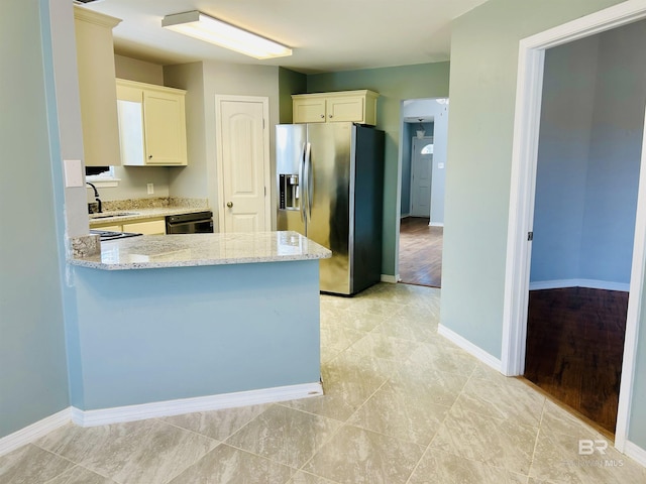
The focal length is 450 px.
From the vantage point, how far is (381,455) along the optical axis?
2.09 meters

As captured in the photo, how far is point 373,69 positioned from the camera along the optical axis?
16.6ft

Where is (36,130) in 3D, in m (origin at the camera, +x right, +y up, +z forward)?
(-1.36, 0.53, 2.14)

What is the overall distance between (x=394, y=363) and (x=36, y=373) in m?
2.10

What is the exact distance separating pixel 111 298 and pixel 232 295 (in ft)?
1.99

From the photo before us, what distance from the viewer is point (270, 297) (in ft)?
8.29

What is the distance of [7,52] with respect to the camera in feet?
6.61

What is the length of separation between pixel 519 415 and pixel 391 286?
273 centimetres

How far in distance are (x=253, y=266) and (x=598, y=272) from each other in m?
4.40

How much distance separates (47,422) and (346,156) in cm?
323

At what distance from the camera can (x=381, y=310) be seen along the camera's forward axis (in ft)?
14.0

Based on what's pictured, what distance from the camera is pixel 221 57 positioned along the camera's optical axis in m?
4.54

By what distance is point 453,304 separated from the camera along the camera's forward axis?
3.49m

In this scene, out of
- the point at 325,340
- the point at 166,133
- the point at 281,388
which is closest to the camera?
the point at 281,388

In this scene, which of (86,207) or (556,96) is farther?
(556,96)

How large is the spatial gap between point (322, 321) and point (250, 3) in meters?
2.53

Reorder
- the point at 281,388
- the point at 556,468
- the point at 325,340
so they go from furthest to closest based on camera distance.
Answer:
the point at 325,340 > the point at 281,388 > the point at 556,468

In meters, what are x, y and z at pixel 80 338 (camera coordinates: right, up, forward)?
(-1.23, -0.49, 2.30)

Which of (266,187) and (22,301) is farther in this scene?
(266,187)

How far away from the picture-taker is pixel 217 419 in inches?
94.0

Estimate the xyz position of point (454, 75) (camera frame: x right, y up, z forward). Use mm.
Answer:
(976, 1238, 3354)

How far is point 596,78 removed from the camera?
4.82 meters

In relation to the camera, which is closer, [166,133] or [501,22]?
[501,22]
